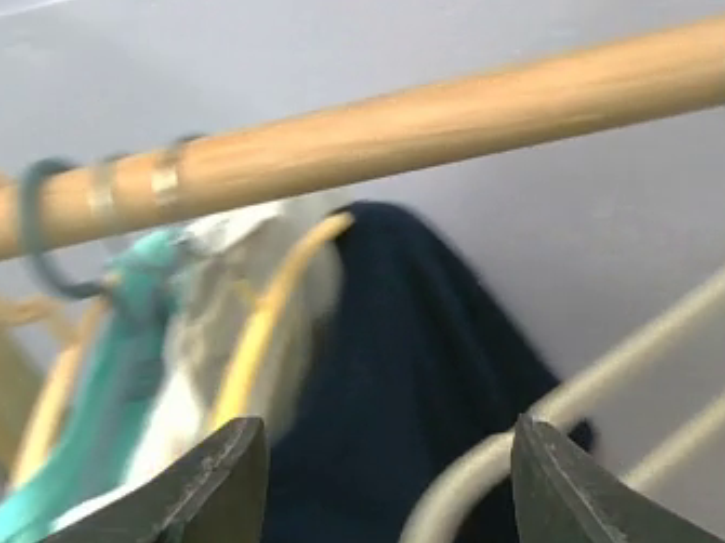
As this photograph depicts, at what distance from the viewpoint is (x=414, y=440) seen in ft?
1.525

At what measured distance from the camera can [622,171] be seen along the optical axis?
0.538 metres

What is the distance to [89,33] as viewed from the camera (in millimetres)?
647

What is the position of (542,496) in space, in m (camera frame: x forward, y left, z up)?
(0.115, -0.025, -0.031)

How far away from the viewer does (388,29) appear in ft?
1.821

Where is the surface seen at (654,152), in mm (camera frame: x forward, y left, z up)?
(523, -180, 73)

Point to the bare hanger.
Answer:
(671,312)

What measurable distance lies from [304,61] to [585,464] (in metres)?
0.509

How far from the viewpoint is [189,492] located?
106mm

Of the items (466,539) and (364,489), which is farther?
(466,539)

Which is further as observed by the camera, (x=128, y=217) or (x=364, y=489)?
(x=364, y=489)

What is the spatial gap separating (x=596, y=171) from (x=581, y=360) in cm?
16.1

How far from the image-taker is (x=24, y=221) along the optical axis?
332 mm

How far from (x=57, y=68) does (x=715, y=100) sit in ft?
1.787

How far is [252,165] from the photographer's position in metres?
0.308

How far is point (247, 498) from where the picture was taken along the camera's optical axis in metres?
0.131
